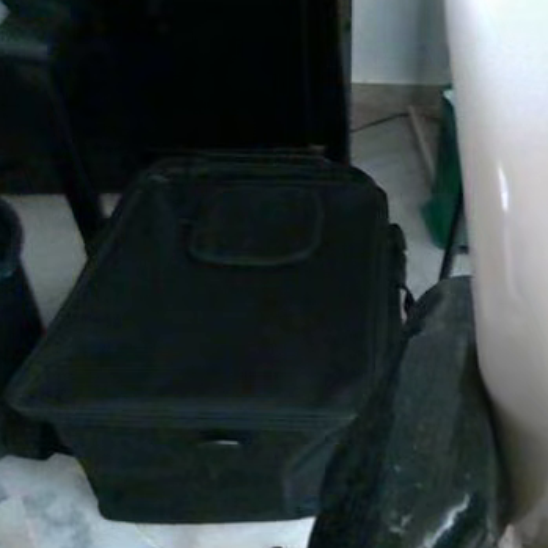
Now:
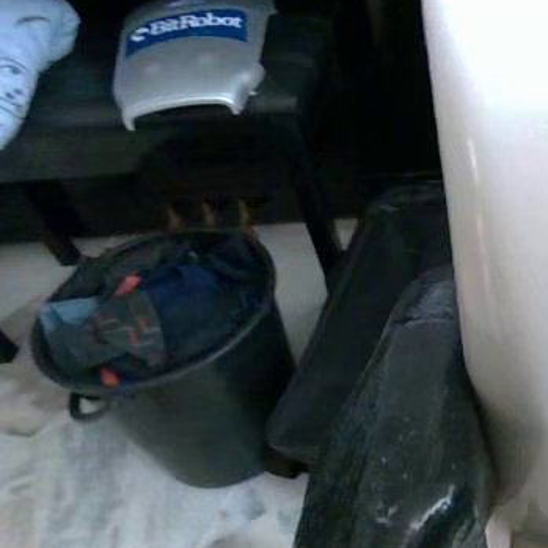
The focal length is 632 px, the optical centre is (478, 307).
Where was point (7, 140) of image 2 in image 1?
out of view
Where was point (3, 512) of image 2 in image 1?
out of view
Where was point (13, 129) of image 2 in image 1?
out of view
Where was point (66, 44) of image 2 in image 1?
out of view
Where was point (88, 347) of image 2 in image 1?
out of view
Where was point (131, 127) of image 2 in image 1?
out of view
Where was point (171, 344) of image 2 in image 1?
out of view
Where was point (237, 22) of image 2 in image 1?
out of view
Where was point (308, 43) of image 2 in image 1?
out of view
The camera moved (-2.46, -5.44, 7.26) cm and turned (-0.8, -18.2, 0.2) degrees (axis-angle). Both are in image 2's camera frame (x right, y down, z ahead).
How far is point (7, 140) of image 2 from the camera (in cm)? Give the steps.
Same point in image 1: out of view, so can't triangulate
Estimated depth ≈ 73.8 cm
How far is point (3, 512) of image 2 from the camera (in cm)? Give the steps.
Same point in image 1: out of view, so can't triangulate
Estimated depth ≈ 90.9 cm
